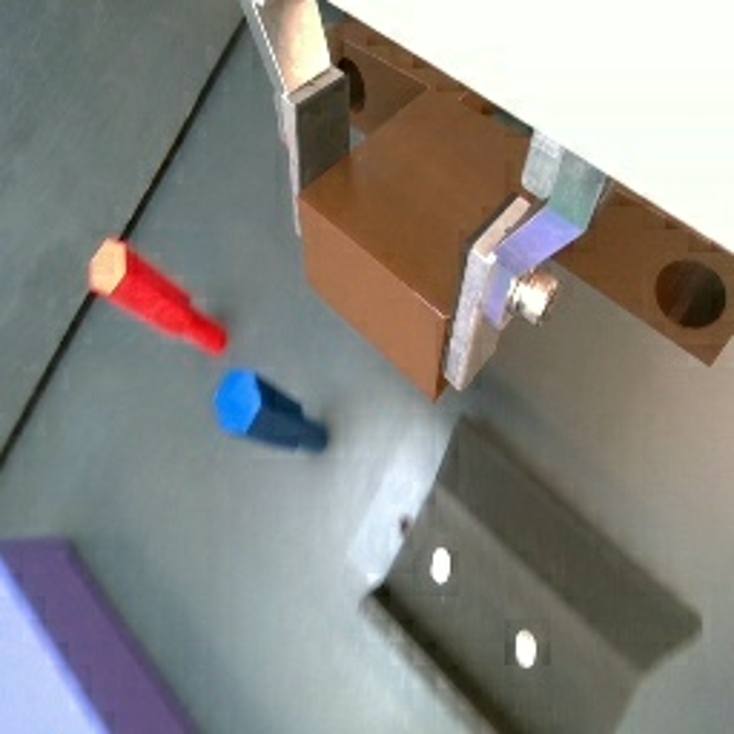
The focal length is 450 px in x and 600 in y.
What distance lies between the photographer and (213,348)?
11.90 inches

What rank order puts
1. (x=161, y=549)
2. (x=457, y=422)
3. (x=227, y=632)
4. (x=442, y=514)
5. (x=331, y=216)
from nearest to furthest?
(x=331, y=216) < (x=457, y=422) < (x=442, y=514) < (x=227, y=632) < (x=161, y=549)

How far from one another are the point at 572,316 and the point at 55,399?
367 millimetres

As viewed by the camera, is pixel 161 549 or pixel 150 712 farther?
pixel 161 549

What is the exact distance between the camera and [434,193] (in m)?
0.157

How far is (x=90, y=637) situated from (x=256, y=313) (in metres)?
0.180

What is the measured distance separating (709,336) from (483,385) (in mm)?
122

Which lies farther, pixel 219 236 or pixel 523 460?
pixel 219 236

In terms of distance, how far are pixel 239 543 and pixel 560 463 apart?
0.639 feet

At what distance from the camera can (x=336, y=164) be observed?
0.534 ft

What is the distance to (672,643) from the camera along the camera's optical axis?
19.6 centimetres

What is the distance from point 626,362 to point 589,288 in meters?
0.037

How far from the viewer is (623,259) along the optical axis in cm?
16.0

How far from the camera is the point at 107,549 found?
306 mm

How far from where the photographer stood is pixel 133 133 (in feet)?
1.095

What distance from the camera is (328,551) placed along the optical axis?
26.8cm

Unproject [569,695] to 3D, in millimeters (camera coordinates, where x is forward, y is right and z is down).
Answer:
(219, 104, 120)

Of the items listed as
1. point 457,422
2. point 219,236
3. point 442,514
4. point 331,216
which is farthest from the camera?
point 219,236

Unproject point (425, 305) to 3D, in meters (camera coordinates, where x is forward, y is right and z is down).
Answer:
(0.129, 0.019, -0.014)

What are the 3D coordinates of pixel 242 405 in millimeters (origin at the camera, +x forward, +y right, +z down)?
(187, -48, 11)

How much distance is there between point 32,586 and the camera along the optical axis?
0.869 feet

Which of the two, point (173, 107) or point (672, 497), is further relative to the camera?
point (173, 107)

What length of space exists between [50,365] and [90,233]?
8.6 cm
